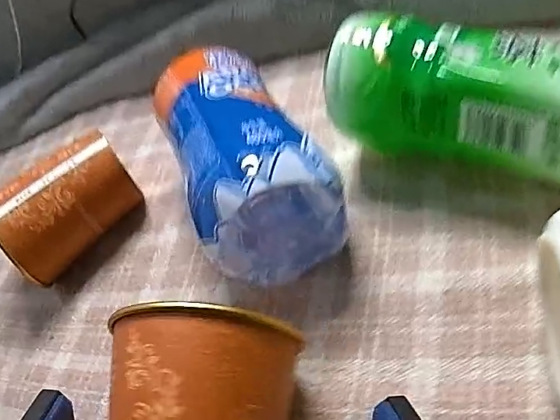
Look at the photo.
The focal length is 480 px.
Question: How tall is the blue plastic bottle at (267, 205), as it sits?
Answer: 6.4 cm

